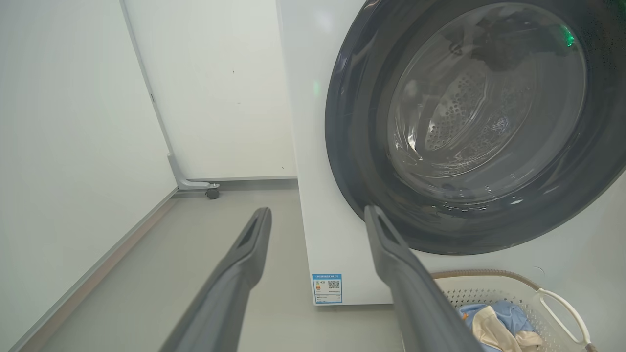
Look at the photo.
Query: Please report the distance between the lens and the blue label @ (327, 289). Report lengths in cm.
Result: It's 52.8 cm away.
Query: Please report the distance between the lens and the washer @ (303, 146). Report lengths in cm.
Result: It's 36.6 cm away.
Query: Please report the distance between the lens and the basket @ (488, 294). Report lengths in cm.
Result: It's 45.5 cm away.
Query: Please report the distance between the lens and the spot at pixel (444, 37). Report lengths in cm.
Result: It's 29.3 cm away.
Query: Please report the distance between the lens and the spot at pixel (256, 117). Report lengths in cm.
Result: It's 86.8 cm away.
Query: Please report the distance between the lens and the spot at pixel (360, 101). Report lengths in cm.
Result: It's 31.0 cm away.
